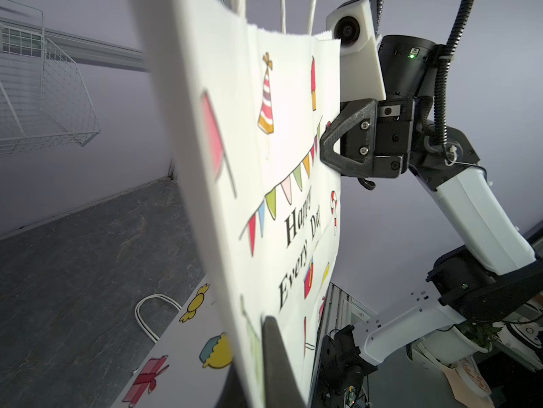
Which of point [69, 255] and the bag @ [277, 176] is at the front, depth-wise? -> The bag @ [277, 176].
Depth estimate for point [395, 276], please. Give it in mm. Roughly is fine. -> Approx. 763 millimeters.
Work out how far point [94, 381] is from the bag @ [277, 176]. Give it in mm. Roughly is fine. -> Approx. 490 millimeters.
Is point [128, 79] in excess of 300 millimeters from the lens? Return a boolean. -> True
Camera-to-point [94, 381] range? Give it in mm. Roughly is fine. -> Approx. 361 millimeters.
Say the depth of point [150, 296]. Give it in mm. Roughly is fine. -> Approx. 502 millimeters.
